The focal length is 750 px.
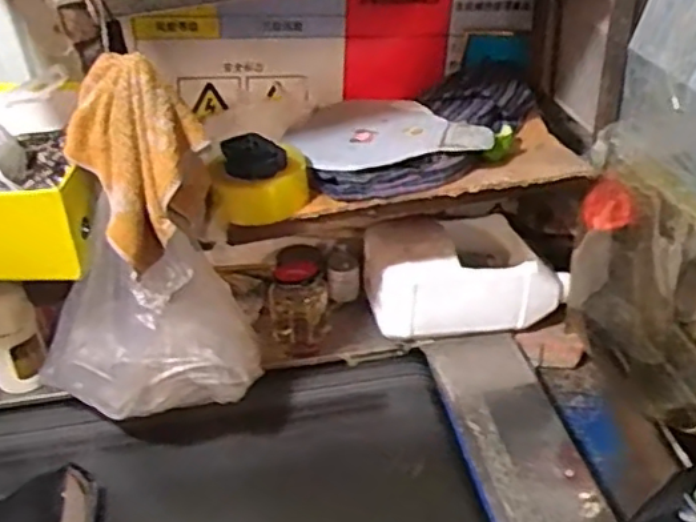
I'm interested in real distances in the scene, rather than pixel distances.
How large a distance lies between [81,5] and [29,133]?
23.9 centimetres

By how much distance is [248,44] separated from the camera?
3.476 feet

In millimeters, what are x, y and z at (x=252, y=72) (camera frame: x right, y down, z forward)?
(-137, -269, 1072)

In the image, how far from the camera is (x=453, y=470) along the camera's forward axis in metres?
0.92

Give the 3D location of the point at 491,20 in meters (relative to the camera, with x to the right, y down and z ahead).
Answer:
(0.210, -0.351, 1.099)

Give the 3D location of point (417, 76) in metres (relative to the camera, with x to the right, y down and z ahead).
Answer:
(0.106, -0.283, 1.154)

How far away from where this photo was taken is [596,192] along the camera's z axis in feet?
3.13

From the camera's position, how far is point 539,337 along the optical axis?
1121 mm

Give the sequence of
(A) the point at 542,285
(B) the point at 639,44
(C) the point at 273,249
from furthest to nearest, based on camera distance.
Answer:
(C) the point at 273,249
(A) the point at 542,285
(B) the point at 639,44

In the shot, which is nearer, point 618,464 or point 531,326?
point 618,464

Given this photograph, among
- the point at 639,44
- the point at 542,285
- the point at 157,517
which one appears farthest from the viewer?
the point at 542,285

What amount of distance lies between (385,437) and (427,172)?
0.35 meters

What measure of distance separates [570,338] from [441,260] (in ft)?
0.79

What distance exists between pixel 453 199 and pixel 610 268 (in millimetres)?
245

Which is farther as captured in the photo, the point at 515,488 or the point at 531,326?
the point at 531,326

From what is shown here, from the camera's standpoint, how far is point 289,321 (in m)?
1.10

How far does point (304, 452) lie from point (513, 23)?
2.231 ft

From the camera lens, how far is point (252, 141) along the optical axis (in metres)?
0.94

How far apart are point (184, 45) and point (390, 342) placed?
1.667 ft

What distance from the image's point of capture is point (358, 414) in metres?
1.03

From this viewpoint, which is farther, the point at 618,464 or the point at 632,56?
the point at 618,464

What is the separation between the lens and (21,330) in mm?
1012

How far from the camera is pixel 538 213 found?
123.6cm
